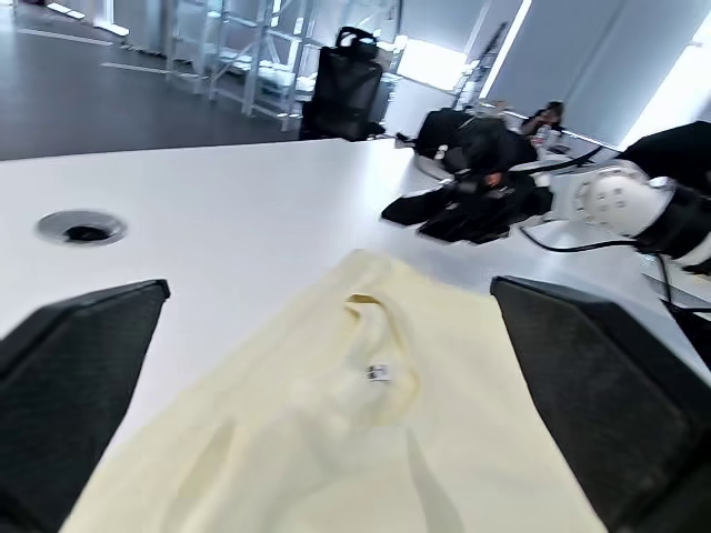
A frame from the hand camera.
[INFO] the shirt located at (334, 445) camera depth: 19 cm
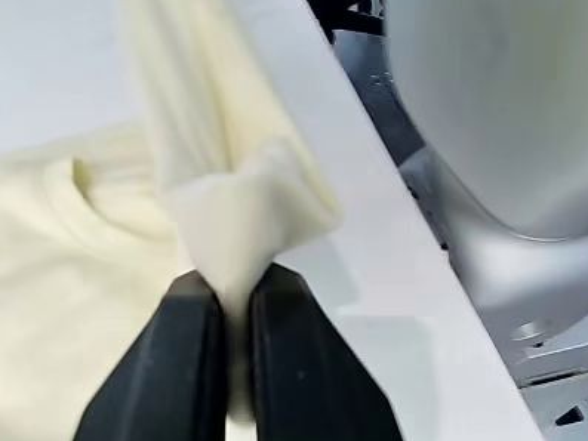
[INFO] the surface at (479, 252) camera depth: 23 cm
